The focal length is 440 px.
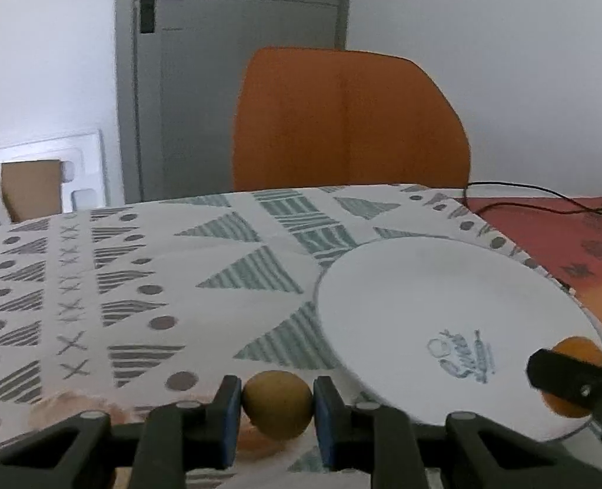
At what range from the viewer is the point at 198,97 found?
1.58 metres

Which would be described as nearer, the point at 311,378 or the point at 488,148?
the point at 311,378

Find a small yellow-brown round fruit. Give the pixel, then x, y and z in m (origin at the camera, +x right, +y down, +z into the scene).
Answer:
(277, 403), at (-0.007, 0.048, 0.126)

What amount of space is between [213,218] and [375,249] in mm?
183

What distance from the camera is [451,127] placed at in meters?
0.82

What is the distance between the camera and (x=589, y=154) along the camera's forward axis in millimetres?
802

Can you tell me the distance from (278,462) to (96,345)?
0.14m

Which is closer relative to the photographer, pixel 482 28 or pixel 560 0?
pixel 560 0

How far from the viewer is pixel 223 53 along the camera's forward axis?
5.027ft

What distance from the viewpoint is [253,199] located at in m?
0.49

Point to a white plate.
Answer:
(432,314)

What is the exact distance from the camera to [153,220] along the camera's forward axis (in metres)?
0.43

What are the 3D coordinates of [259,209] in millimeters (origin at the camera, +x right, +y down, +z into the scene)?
(-44, -38, 469)

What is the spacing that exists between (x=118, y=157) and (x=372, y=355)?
1547 mm

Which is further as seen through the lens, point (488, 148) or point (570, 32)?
point (488, 148)

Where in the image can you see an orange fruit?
(579, 351)

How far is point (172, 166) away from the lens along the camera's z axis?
165.9 cm

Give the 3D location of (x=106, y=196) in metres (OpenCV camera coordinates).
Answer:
(-0.752, -0.200, 1.585)

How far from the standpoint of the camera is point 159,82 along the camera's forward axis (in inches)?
58.67

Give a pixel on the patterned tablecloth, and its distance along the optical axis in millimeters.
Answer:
[79,290], 312 millimeters

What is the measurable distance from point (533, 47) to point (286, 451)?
1067mm

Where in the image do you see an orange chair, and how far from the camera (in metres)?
(349, 120), 0.811 metres
